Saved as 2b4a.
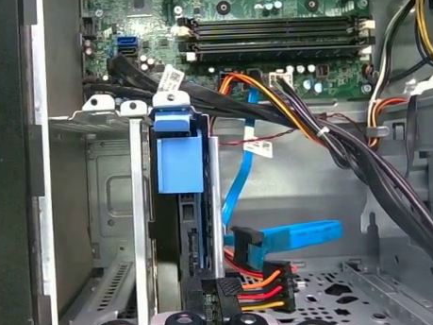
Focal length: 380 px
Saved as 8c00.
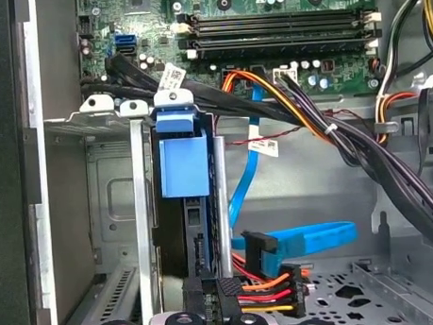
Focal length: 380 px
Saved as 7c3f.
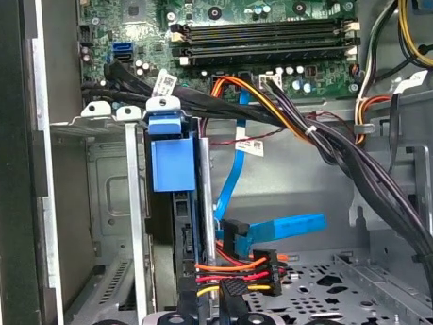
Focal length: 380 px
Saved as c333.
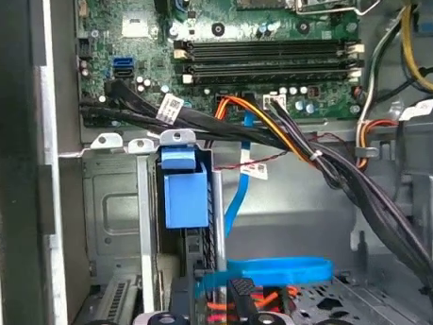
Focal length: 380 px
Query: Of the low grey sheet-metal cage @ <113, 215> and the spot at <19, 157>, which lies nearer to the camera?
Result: The spot at <19, 157>.
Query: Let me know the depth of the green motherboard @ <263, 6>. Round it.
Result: 32 centimeters.
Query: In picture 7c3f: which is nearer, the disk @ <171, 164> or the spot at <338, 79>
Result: The disk @ <171, 164>.
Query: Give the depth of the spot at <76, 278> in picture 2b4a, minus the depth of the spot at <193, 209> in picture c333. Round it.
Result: 7 centimeters.
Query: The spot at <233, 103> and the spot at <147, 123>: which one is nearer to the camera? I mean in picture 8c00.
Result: The spot at <147, 123>.
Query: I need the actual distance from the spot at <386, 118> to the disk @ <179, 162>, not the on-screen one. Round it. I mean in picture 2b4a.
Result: 20 centimeters.
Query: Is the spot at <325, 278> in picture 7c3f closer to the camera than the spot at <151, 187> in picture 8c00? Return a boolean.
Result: False
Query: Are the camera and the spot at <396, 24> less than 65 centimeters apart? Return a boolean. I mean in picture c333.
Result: True
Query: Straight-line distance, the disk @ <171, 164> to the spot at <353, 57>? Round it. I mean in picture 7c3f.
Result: 23 centimeters.
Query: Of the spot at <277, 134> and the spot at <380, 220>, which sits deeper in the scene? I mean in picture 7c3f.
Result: The spot at <277, 134>.
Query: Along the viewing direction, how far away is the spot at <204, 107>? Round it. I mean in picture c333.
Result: 32 centimeters.
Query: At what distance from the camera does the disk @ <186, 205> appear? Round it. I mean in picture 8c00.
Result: 17 centimeters.
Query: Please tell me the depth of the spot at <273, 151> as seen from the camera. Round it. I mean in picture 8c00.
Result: 27 centimeters.
